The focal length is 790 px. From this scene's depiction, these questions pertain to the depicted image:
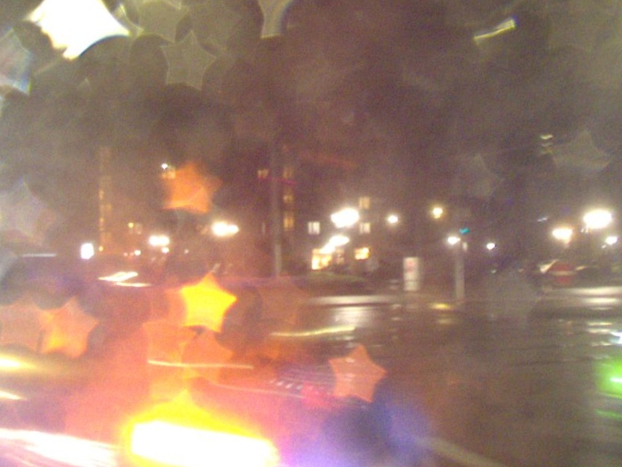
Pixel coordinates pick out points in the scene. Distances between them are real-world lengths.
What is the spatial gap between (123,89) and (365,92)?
162 ft

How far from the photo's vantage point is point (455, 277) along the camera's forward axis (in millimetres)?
40511

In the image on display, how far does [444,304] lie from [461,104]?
4221cm

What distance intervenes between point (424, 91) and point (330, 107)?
26.4ft

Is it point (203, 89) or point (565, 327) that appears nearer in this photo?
point (565, 327)

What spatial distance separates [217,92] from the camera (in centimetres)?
6433

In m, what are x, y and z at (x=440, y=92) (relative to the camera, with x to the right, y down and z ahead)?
(11.11, -11.80, 69.94)

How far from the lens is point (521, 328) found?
21.2 meters

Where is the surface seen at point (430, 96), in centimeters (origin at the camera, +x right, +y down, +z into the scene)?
(1029, -1155, 7011)

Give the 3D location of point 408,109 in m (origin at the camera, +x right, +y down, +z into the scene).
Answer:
(8.44, -10.42, 69.84)

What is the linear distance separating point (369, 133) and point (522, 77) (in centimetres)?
1295

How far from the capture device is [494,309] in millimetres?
21528

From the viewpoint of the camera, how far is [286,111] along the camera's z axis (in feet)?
227

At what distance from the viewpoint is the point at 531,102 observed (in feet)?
189

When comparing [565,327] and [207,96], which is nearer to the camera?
[565,327]

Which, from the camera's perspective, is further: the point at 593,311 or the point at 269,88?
the point at 269,88

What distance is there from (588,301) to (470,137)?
47.7 metres

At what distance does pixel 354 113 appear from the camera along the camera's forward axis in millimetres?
67652

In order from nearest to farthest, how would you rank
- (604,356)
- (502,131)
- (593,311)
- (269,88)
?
(604,356) → (593,311) → (269,88) → (502,131)

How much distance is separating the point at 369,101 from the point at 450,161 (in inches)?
436

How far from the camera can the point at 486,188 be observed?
221 feet

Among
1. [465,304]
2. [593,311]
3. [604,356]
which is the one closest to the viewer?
[604,356]

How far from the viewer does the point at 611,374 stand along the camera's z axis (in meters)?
8.93
